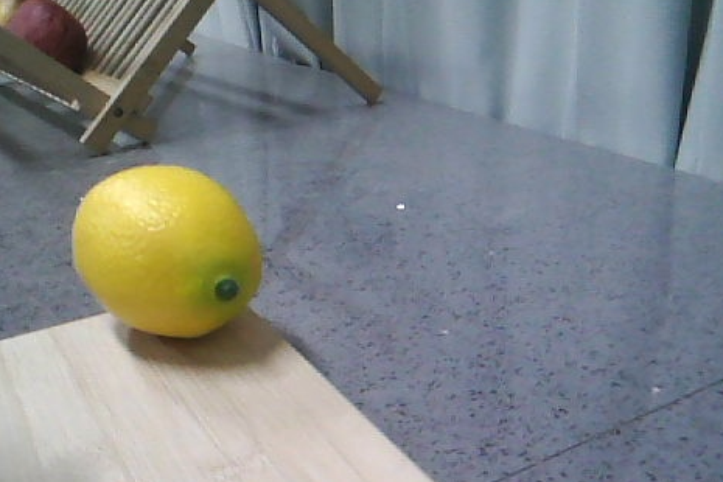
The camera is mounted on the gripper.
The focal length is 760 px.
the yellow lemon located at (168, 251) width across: 7.0 cm
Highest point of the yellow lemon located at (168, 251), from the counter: 8.2 cm
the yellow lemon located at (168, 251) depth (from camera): 26.6 cm
